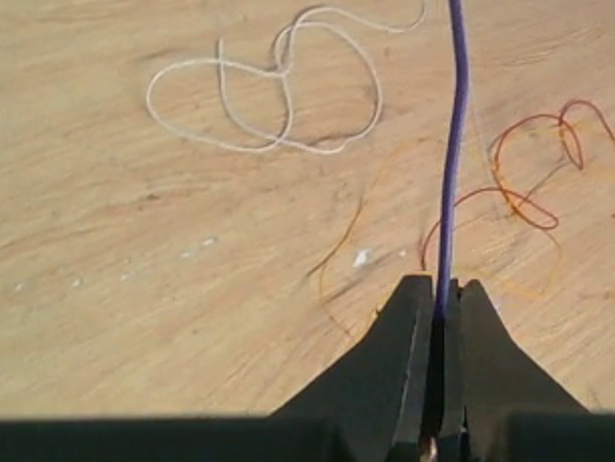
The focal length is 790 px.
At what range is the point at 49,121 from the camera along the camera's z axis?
46.4 cm

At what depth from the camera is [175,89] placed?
50.8 cm

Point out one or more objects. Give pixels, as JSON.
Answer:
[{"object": "purple wire", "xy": [459, 27]}, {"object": "faint orange wire", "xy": [332, 254]}, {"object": "white wires", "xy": [320, 143]}]

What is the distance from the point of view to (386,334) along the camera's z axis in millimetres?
109

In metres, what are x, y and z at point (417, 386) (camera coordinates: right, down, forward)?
(0.013, 0.018, 0.091)

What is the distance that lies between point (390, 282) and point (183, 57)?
0.656 feet

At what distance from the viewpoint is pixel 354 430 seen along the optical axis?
77mm

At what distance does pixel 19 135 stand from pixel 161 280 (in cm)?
10.9

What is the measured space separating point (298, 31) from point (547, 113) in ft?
0.807

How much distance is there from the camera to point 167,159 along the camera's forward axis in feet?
1.610

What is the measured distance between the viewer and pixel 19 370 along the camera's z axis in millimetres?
416

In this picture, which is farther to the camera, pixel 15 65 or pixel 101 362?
pixel 15 65

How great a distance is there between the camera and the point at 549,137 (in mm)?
666

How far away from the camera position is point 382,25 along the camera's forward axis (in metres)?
0.611

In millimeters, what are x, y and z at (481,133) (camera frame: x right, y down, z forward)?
(141, -79, 627)

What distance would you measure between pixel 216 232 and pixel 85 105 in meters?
0.104

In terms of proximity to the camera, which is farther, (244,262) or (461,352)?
(244,262)

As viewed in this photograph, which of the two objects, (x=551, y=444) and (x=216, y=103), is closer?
(x=551, y=444)
